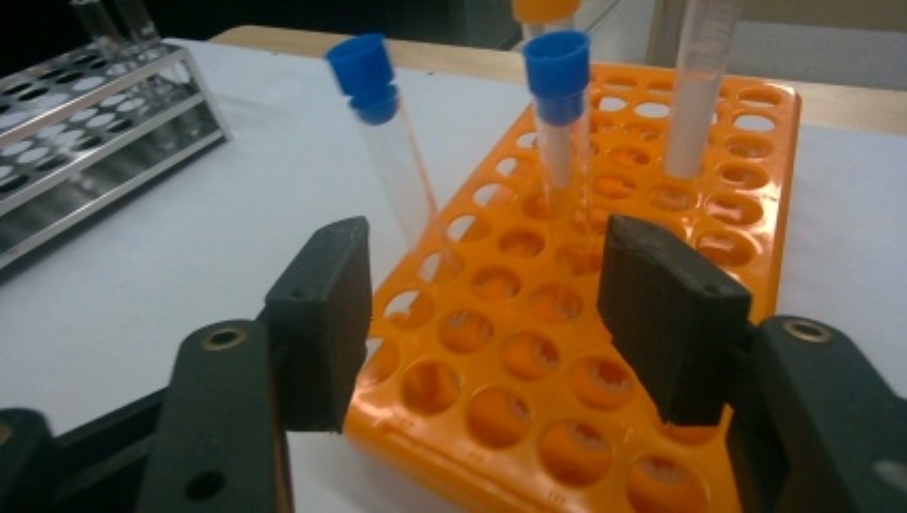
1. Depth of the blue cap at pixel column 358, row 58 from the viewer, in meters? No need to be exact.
approx. 0.12 meters
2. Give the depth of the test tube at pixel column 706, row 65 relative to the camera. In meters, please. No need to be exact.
approx. 0.16 meters
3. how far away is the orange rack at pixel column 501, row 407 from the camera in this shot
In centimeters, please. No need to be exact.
approx. 13 centimeters
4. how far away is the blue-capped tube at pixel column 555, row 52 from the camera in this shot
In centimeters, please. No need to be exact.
approx. 12 centimeters
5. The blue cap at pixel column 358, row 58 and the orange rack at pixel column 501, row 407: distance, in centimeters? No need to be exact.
approx. 10 centimeters
